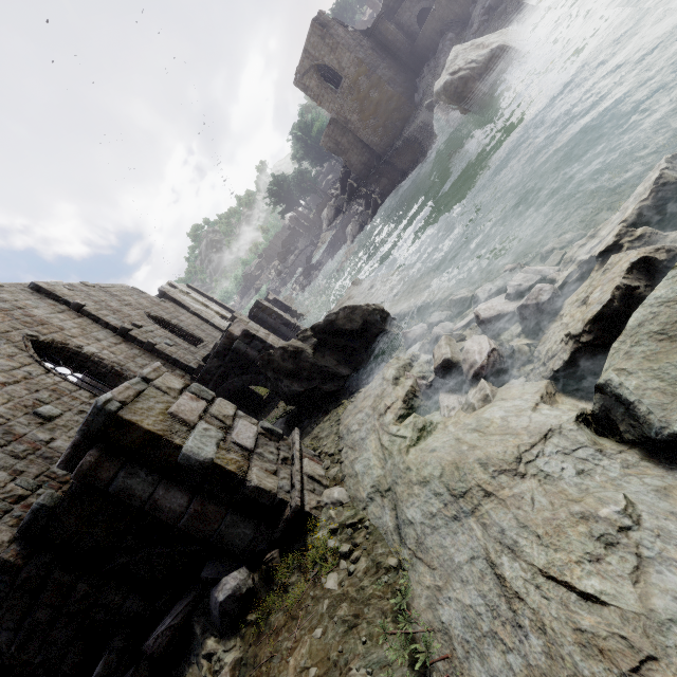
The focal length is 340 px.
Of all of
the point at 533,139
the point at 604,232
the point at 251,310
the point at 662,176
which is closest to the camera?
the point at 662,176

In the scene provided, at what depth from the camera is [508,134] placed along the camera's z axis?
1488 centimetres

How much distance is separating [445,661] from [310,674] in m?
1.32

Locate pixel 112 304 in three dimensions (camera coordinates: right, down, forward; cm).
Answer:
(-1055, -161, 1581)

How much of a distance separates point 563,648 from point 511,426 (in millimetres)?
1910

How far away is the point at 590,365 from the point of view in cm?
388

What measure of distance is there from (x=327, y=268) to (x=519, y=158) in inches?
994

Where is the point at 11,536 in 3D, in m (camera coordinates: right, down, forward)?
(-4.41, 2.67, 4.55)

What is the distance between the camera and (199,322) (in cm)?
2216

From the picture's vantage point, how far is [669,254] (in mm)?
3762

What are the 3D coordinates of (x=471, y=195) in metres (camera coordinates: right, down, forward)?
(5.51, -5.94, 14.04)

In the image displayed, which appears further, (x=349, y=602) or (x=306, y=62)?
(x=306, y=62)

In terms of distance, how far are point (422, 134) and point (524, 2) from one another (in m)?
9.73

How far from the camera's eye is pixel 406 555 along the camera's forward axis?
3.80m

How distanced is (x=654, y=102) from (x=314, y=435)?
10.7m

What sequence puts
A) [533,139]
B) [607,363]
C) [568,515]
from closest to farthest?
[568,515] < [607,363] < [533,139]

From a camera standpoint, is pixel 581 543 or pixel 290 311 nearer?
pixel 581 543

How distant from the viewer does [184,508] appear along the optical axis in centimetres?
463

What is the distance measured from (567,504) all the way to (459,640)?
4.61 feet

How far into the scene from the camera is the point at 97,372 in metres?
10.6

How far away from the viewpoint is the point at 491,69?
53.8 ft

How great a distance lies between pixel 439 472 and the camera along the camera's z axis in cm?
392

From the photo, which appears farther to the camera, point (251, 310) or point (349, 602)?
point (251, 310)
